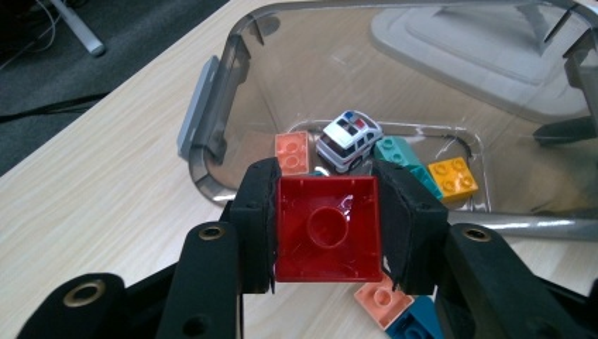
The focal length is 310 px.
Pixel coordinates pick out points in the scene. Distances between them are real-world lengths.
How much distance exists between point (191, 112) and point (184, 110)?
170 mm

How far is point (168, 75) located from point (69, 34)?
63.42 inches

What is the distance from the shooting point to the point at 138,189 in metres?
0.327

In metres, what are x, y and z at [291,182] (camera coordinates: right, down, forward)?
(-0.002, 0.004, 0.097)

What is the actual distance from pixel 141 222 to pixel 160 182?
45mm

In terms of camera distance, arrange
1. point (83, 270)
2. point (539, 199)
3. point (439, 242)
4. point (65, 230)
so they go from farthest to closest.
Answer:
point (65, 230), point (83, 270), point (539, 199), point (439, 242)

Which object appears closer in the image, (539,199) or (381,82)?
(539,199)

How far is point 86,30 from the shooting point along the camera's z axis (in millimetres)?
1472

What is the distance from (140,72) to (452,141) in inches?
15.61

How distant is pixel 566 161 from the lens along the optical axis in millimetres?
278

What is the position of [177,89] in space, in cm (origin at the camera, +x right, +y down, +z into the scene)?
(-15.5, -10.2, 38.7)

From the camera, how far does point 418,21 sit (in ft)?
0.762

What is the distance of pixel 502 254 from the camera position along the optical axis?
6.2 cm

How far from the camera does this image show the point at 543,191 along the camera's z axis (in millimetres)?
269

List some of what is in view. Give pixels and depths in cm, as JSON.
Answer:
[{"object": "bin", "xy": [212, 127], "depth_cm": 19.3}, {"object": "yellow brick", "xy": [452, 175], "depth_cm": 26.1}, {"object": "red brick", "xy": [325, 229], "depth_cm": 9.1}, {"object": "orange brick", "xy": [294, 151], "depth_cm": 29.3}, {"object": "teal brick", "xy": [399, 151], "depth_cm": 26.8}, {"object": "toy police car", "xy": [347, 140], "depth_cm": 26.8}]

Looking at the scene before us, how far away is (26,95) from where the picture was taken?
1.374 meters

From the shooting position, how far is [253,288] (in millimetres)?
79

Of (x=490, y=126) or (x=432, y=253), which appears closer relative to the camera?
(x=432, y=253)
